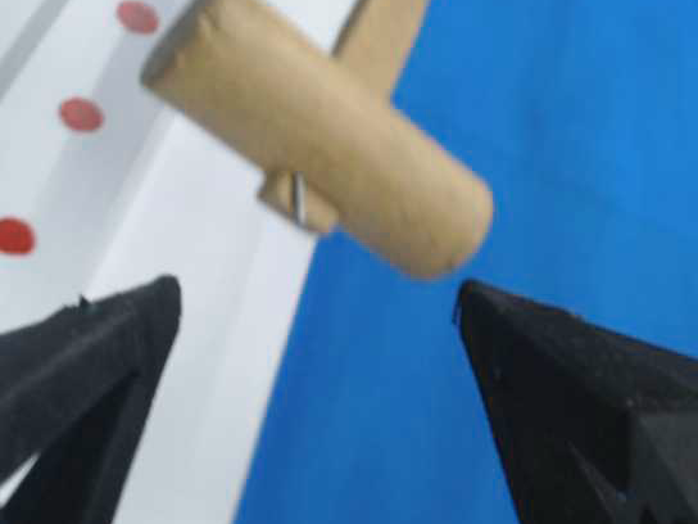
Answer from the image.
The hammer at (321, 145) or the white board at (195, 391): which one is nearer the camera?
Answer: the hammer
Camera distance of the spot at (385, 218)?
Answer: about 167 millimetres
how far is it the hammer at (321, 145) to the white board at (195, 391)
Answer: about 180 millimetres
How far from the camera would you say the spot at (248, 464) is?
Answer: about 310 millimetres
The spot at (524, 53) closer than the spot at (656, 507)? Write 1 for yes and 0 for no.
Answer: 0
